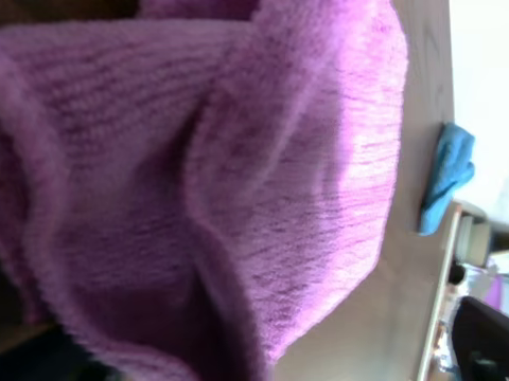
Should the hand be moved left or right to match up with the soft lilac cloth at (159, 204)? Left, that's it.
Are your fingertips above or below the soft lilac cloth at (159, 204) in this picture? The fingertips appear below the soft lilac cloth at (159, 204) in the picture.
